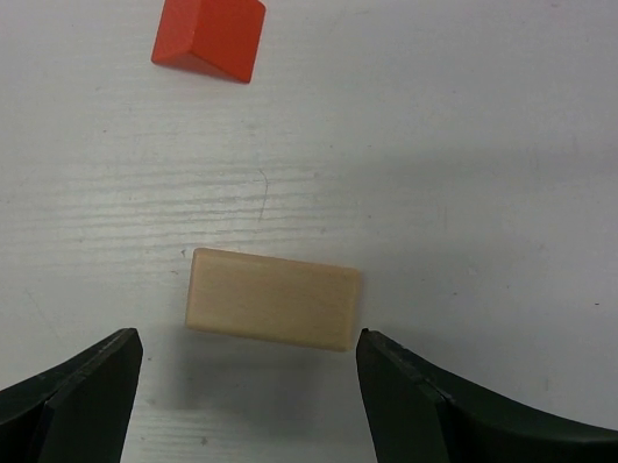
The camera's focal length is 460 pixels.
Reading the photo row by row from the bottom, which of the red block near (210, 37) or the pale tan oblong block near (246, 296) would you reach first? the pale tan oblong block
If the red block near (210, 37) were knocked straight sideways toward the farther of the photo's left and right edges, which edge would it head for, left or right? right
